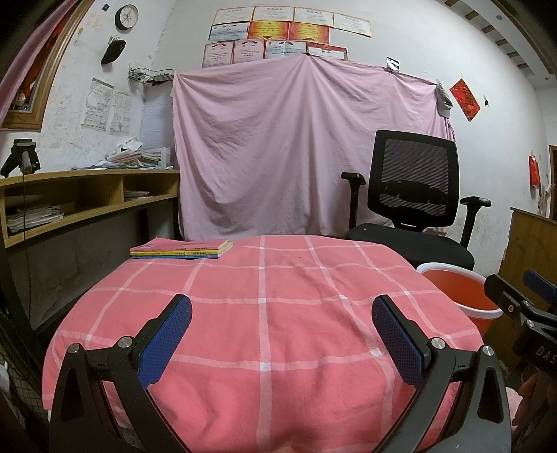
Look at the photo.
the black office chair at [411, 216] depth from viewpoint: 89 centimetres
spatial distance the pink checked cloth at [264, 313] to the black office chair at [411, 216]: 95 centimetres
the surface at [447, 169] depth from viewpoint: 74 centimetres
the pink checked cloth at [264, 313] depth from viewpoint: 23 centimetres
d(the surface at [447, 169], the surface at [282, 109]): 93 centimetres
